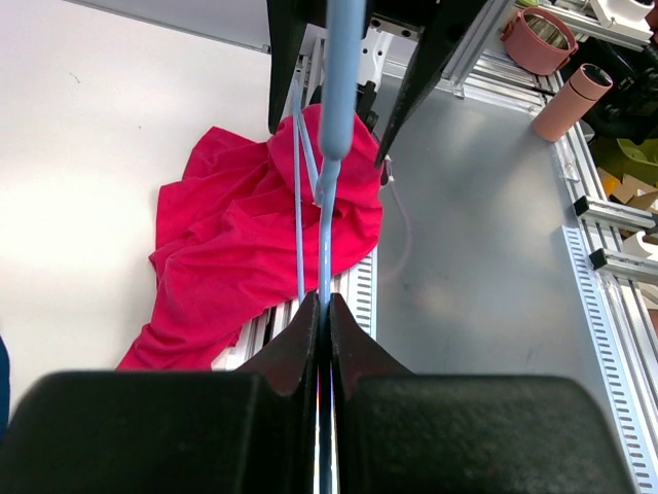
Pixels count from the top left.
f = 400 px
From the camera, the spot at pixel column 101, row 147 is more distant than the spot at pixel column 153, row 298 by eight centimetres.
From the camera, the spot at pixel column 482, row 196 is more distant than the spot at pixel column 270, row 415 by sixty-three centimetres.
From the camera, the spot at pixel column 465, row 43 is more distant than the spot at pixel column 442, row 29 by fifty-seven centimetres.
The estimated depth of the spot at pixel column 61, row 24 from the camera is sixty-three centimetres.
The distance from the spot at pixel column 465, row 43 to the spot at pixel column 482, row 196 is thirty-two centimetres.
